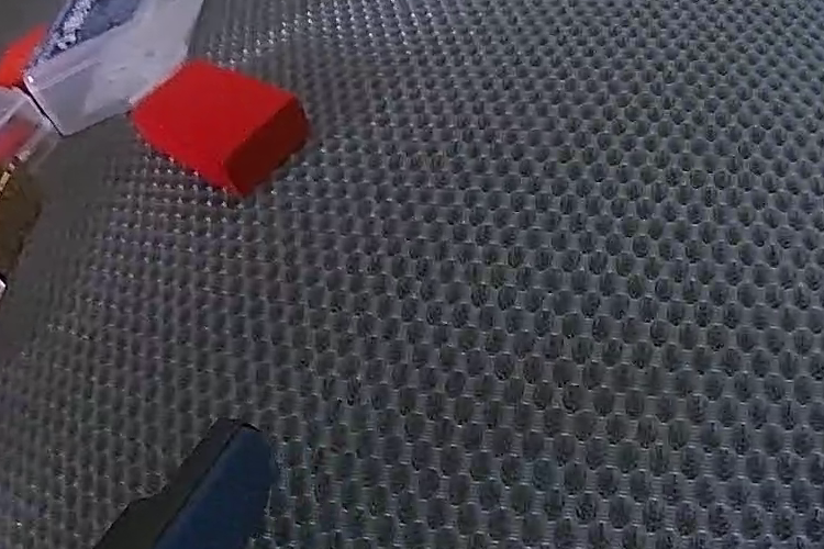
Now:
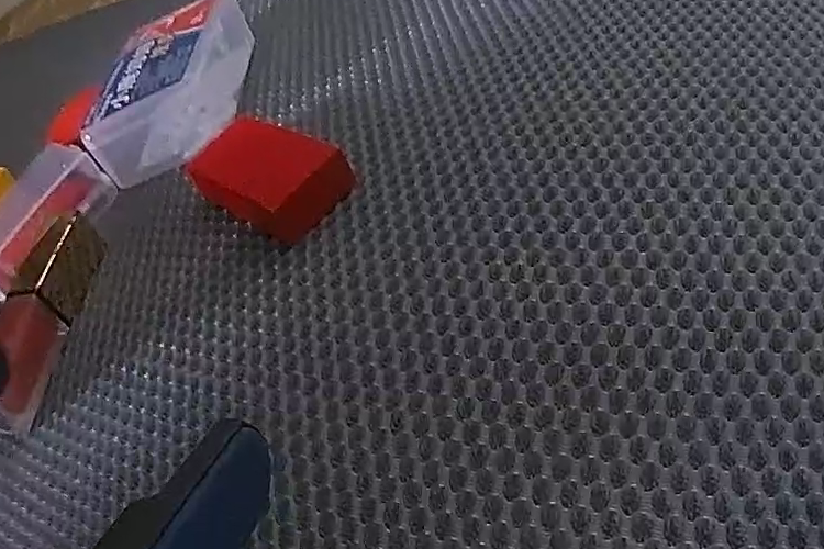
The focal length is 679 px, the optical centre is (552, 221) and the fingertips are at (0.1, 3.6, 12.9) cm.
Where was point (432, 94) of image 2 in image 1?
[394, 45]
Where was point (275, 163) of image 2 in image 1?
[226, 110]
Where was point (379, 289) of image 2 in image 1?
[335, 247]
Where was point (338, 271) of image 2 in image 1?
[292, 227]
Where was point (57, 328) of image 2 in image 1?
out of view
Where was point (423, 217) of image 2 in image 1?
[383, 172]
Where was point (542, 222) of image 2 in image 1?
[511, 182]
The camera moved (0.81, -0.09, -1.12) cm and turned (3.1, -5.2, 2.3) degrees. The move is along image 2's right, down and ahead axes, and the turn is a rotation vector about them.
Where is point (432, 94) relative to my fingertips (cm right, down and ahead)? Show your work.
Same point in image 1: (394, 45)
Lens distortion: too large to triangulate
Depth: about 24.8 cm
Right of the camera = (x - centre x) * depth / focal length = (432 - 552) * 24.8 / 679 = -4.4 cm
Down from the camera = (y - centre y) * depth / focal length = (94 - 221) * 24.8 / 679 = -4.6 cm
From the fingertips = (right, down, depth) - fingertips = (-4.4, -4.6, 24.8) - (0.1, 3.6, 12.9) = (-4.5, -8.2, 11.9) cm
Between the fingers? no
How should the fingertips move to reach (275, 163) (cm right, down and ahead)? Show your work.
Same point in image 1: (226, 110)
Lens distortion: too large to triangulate
Depth: about 20.7 cm
Right of the camera: about -9.0 cm
Down from the camera: about -1.9 cm
From the fingertips = (right, down, depth) - fingertips = (-9.0, -1.9, 20.7) - (0.1, 3.6, 12.9) = (-9.1, -5.5, 7.8) cm
Between the fingers? no
